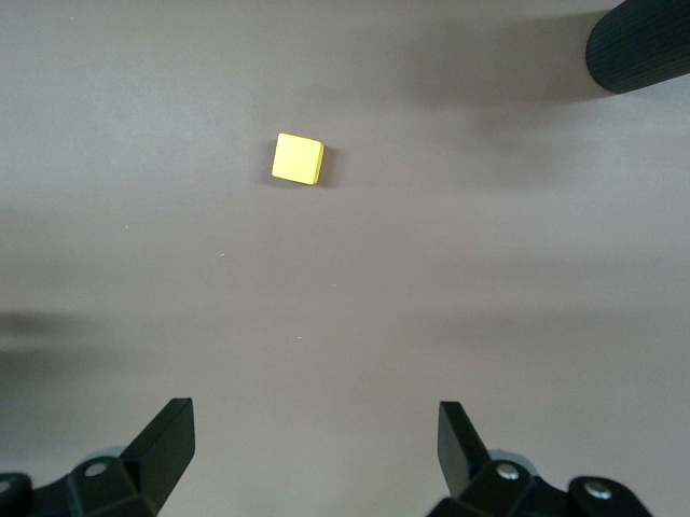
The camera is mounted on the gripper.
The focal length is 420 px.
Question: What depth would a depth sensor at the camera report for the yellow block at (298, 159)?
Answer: 48.1 cm

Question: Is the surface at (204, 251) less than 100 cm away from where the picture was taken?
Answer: Yes

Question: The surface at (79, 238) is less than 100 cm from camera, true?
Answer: Yes

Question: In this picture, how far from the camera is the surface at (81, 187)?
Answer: 54.0 cm

